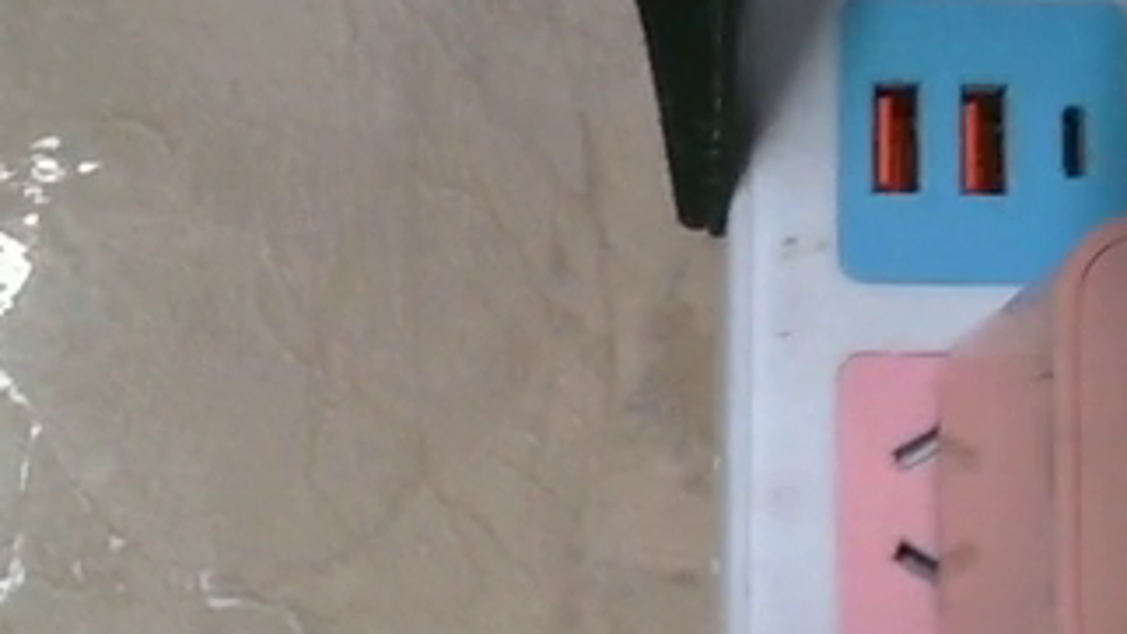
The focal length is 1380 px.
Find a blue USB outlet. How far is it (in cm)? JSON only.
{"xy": [978, 106], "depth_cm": 15.8}
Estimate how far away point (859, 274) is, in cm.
15.4
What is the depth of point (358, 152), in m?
0.220
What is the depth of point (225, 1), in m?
0.223
